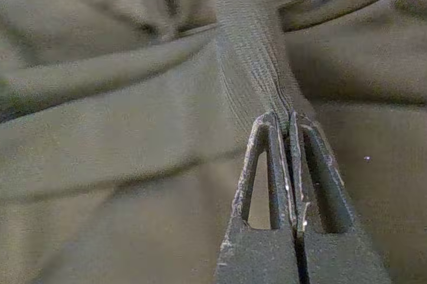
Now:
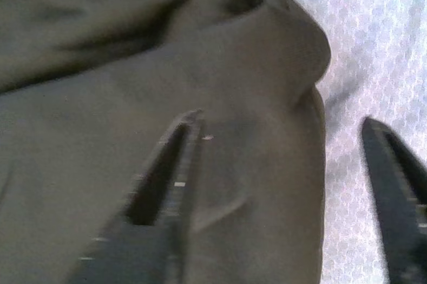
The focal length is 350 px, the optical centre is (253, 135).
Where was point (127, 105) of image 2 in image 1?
out of view
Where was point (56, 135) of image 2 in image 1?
[424, 165]
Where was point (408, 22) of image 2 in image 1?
out of view
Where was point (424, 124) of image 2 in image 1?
out of view
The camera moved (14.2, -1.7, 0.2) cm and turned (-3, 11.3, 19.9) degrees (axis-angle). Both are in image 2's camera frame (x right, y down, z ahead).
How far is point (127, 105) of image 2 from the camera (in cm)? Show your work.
In image 1: out of view, so can't triangulate
Estimated depth ~ 16.6 cm
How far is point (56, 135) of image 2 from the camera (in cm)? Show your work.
In image 1: (424, 165)
Lens distortion: small
Corrected for the turn = (424, 165) rotated by (3, -11.3, -19.9) degrees = (343, 101)
Shift in x = 343 - 56 = 287 px
Pixels from centre = 343 - 253 = 90 px
Depth = (focal length * move right - pixels from centre * move ahead) / shift = (350 * 14.2 - 90 * 0.2) / 287 = (4970 - 18) / 287 = 4952 / 287 = 17.3 cm
